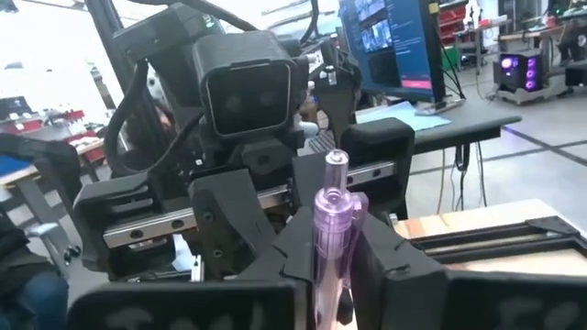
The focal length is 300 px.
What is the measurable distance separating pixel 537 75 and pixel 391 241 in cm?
503.6

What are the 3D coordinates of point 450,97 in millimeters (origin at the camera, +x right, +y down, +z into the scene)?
(639, -284, 1210)

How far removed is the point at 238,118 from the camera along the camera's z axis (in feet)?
0.513

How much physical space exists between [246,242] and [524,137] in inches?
149.84

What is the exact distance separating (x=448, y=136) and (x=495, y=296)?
0.955 m

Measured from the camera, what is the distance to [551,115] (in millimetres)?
3376

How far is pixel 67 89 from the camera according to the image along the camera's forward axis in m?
3.938

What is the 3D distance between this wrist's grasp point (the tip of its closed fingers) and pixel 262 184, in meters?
0.064

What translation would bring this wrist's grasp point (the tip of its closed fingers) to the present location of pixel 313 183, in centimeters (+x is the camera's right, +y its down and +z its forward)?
(-0.1, -1.0, 4.0)

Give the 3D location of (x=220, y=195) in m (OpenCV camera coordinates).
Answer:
(-0.035, 0.013, 0.140)

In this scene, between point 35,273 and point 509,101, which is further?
point 509,101

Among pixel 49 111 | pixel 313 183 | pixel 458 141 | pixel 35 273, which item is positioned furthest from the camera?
pixel 49 111

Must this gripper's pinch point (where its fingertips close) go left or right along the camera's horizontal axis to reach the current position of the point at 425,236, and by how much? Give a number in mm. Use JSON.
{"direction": "right", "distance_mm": 283}

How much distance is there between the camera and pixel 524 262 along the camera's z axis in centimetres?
54.4

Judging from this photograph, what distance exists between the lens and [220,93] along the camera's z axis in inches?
5.73

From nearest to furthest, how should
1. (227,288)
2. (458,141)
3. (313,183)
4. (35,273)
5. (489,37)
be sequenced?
(227,288)
(313,183)
(458,141)
(35,273)
(489,37)

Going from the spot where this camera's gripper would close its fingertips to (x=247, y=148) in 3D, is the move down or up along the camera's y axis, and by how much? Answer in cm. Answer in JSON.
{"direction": "up", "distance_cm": 2.8}

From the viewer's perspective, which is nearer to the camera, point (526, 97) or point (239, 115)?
point (239, 115)

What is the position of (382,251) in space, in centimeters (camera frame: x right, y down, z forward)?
(2.1, 2.0, 7.0)

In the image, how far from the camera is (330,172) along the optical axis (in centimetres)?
8.3

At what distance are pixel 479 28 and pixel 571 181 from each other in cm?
377.4

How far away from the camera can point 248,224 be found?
0.137 m

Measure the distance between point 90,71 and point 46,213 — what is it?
222.6cm

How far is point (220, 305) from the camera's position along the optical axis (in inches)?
1.39

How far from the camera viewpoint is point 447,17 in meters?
5.146

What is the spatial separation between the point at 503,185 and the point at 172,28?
2.786 meters

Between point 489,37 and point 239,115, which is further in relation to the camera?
point 489,37
